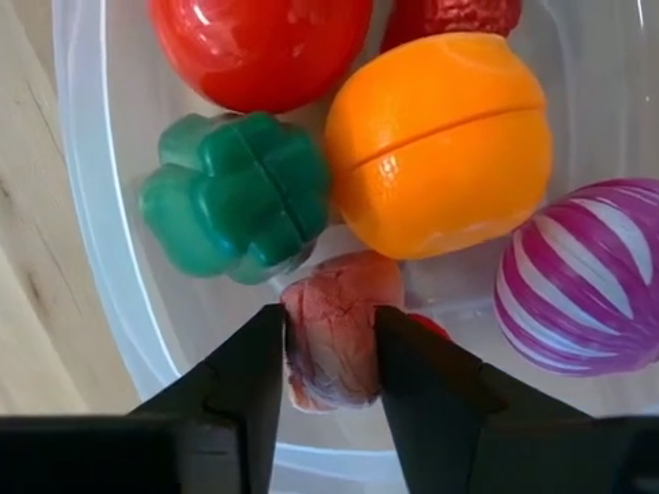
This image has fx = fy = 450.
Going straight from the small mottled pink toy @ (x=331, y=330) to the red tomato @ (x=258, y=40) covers 63 mm.
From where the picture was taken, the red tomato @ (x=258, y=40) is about 92 mm away.
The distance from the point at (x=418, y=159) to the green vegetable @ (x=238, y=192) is 38 mm.
